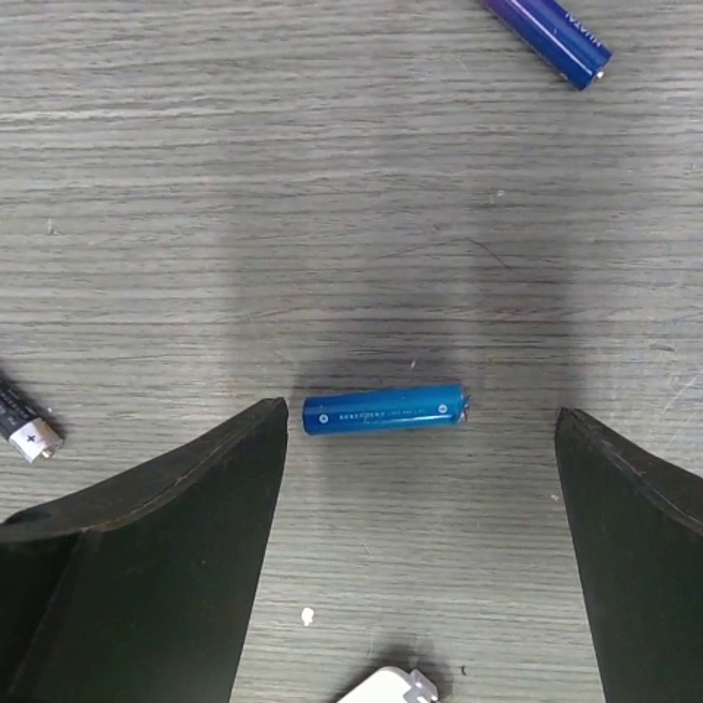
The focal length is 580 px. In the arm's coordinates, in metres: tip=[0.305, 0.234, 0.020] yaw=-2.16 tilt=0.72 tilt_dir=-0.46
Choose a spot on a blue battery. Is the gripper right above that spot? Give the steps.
Blue battery: at (432, 406)
Where the gripper would land: (419, 420)
Error right in the image ≈ 0.004 m
Error up in the image ≈ 0.005 m
Image right, in the arm's axes = (cos(yaw), sin(yaw)) = (cos(-2.16), sin(-2.16)) = (-0.556, -0.831)
Image up, in the arm's axes = (-sin(yaw), cos(yaw)) = (0.831, -0.556)
Move = error right · image right + error up · image up = 0.004 · (-0.556, -0.831) + 0.005 · (0.831, -0.556) = (0.002, -0.006) m
Target = tip + move = (0.305, 0.234) + (0.002, -0.006) = (0.307, 0.228) m
Length of the move = √(0.002² + (-0.006)²) = 0.006 m
Lined up (within 0.02 m)? 0.006 < 0.02, so yes
